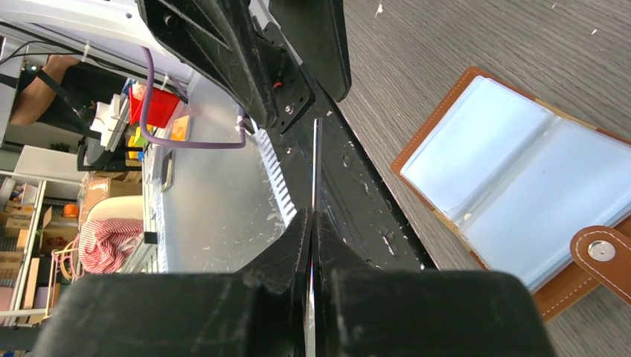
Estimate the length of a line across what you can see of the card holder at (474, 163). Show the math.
Physical span: about 10.0 cm
Edge pixels: (471, 253), (577, 120)
Span in pixels = sqrt((577 - 471)^2 + (253 - 120)^2) = 170 px
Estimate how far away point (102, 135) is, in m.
1.304
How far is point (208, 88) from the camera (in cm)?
63.7
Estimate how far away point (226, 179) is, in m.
0.510
